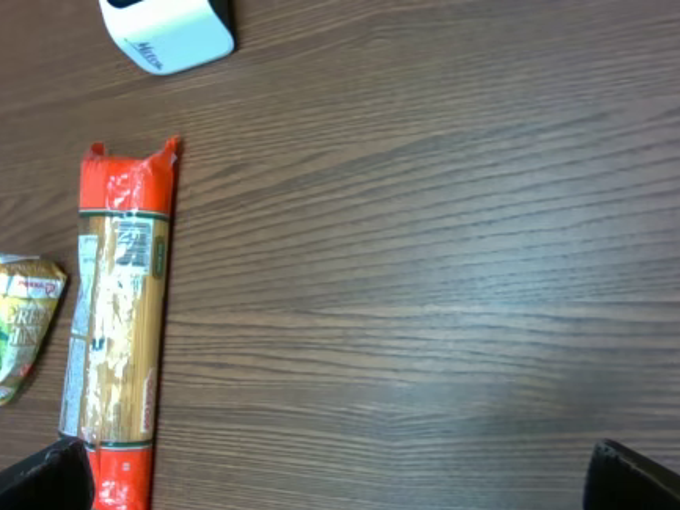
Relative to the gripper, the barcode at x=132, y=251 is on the left.
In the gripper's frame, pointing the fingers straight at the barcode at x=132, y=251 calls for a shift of 16.1 centimetres to the left and 7.4 centimetres down.
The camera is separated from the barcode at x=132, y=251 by 39.8 centimetres.
